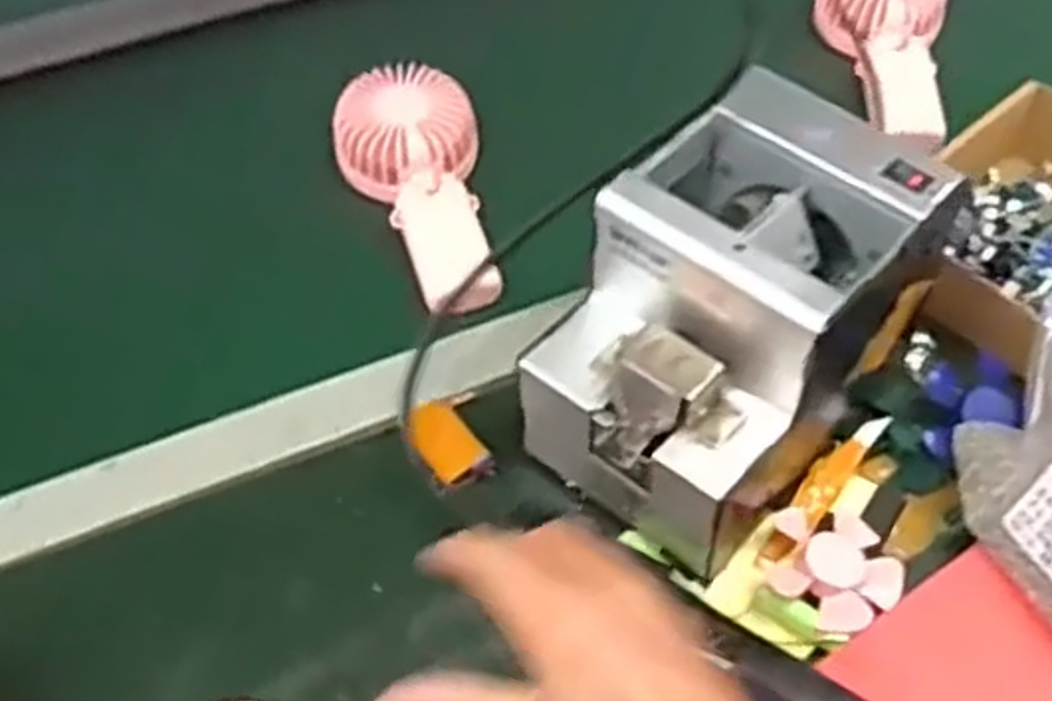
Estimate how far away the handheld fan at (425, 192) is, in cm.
70.7
